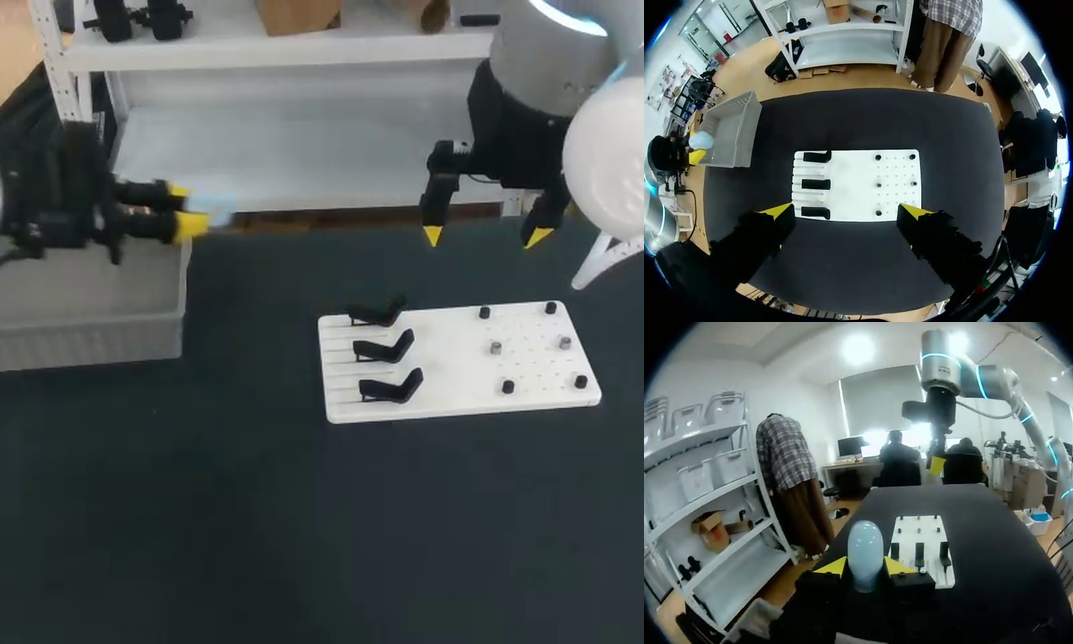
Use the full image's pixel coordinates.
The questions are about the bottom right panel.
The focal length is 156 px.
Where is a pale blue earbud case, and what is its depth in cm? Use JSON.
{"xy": [865, 554], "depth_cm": 10.1}
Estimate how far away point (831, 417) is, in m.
2.76
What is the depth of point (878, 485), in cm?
214.6
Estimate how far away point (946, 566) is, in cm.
26.6
